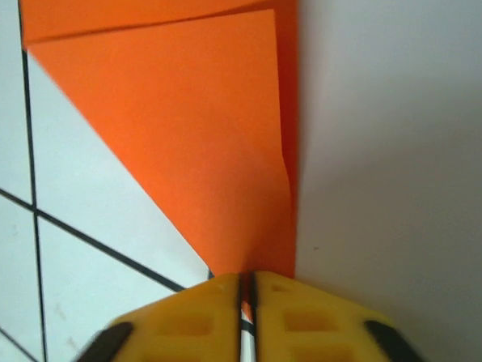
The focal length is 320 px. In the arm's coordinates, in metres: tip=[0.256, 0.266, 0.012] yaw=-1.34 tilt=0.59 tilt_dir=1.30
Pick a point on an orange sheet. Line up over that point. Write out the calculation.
Orange sheet: at (191, 100)
Going straight down, the gripper lands at: (252, 284)
Gap right in the image ~ -0.015 m
Gap up in the image ~ 0.054 m
Image right, in the arm's axes = (cos(yaw), sin(yaw)) = (cos(-1.34), sin(-1.34)) = (0.229, -0.973)
Image up, in the arm's axes = (-sin(yaw), cos(yaw)) = (0.973, 0.229)
Move = gap right * image right + gap up * image up = -0.015 * (0.229, -0.973) + 0.054 * (0.973, 0.229) = (0.049, 0.027) m
New position = tip + move = (0.256, 0.266) + (0.049, 0.027) = (0.305, 0.293) m
Distance to move = sqrt(0.049**2 + 0.027**2) = 0.056 m
Lined up already (within 0.02 m)? 0.056 >= 0.02, so no
